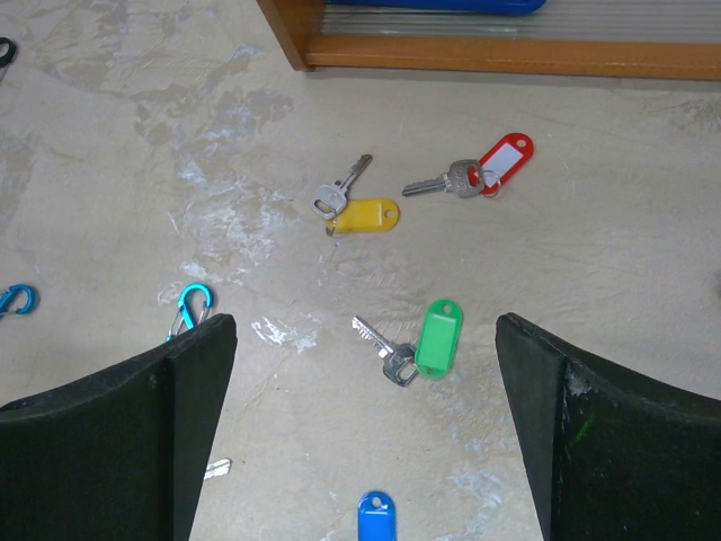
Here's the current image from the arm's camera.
**Question:** Give the depth of the green-tag key near (423, 342) relative to the camera. No need to be exact. Write numbers in words.
**Answer:** eleven inches

**Question:** Which is at a greater distance from the camera, the yellow-tag key near (358, 211) or point (169, 395)?
**Answer:** the yellow-tag key near (358, 211)

**Question:** What's the z-distance of point (334, 443) from the camera? No need to be exact. Write numbers in words.
**Answer:** eleven inches

**Question:** Need the farther of point (518, 333) and the blue tag near (376, 516) from the camera.
**Answer:** the blue tag near (376, 516)

**Question:** How far from the camera would you say point (167, 399) is? No need to be exact. Write numbers in words.
**Answer:** four inches

**Question:** need distance the green-tag key near (423, 342) to the yellow-tag key near (358, 211)
No need to be exact. Write numbers in words.
**Answer:** four inches

**Question:** Please estimate how far point (327, 46) lies from the blue tag near (376, 516). No need to be exact. Write numbers in words.
**Answer:** twelve inches

**Question:** Along the viewing direction, how far away is point (601, 328)? No need to be exact. Write numbers in words.
**Answer:** ten inches

